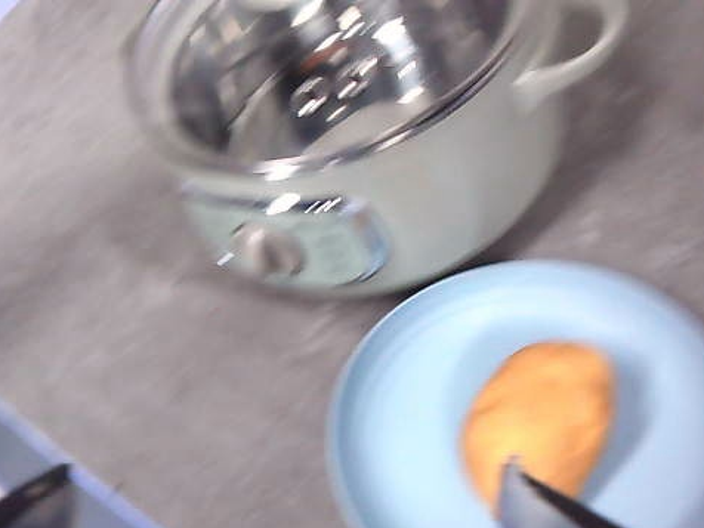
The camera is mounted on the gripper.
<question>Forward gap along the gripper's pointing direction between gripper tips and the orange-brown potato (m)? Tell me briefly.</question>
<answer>It's 0.16 metres.</answer>
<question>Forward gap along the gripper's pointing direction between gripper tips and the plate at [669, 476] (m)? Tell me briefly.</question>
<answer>It's 0.16 metres.</answer>
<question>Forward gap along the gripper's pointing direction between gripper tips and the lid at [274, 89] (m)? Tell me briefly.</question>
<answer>It's 0.40 metres.</answer>
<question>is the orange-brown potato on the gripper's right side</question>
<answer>yes</answer>
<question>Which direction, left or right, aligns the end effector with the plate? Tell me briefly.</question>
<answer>Confirmed: right.</answer>
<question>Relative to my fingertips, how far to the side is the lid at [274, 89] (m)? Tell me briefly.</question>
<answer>Maybe 0.01 metres left.</answer>
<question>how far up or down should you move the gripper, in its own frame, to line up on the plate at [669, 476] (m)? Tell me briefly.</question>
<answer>It's 0.10 metres down.</answer>
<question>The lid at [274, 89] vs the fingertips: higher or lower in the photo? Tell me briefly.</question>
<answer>In the photo, the lid at [274, 89] appears higher than the fingertips.</answer>
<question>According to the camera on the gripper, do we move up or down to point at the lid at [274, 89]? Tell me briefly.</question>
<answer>Shift up, then it points at the lid at [274, 89].</answer>
